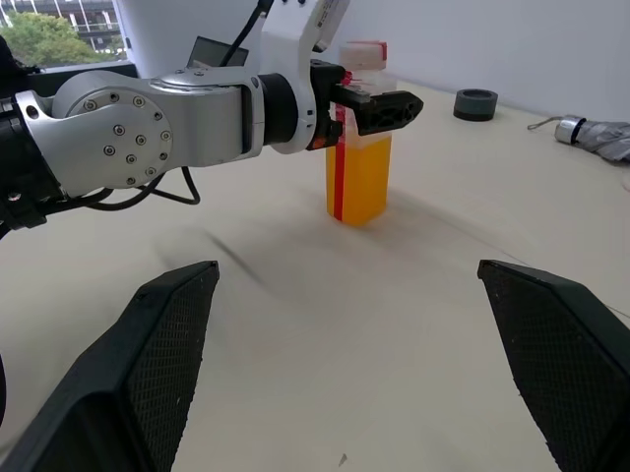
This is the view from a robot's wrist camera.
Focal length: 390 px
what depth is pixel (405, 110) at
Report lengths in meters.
approximately 0.306 m
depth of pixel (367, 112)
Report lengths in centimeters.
approximately 28.5 cm
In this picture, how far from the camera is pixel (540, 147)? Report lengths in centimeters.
approximately 53.3 cm
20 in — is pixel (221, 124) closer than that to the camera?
yes
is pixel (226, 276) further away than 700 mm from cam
no
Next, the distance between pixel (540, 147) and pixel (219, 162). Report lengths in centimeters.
approximately 47.0 cm
